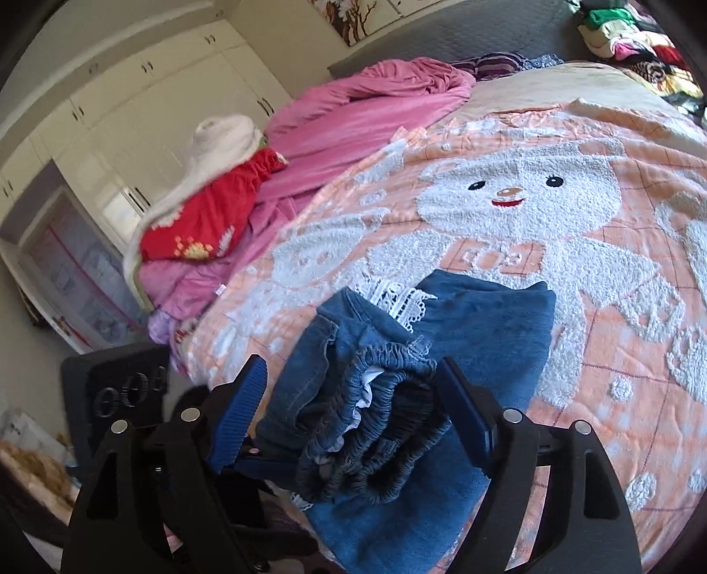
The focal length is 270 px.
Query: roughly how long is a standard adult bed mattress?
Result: a standard adult mattress is usually about 1.9 to 2 metres long.
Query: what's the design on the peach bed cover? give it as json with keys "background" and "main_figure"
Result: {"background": "peach with a checked pattern", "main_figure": "white fuzzy cartoon animal with a smiling face"}
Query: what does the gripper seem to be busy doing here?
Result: folding denim clothing
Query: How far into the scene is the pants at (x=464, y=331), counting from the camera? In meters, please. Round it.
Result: 0.17
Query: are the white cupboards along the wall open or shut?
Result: the white cupboards are shut.
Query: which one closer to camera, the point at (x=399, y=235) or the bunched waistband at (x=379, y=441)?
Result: bunched waistband at (x=379, y=441)
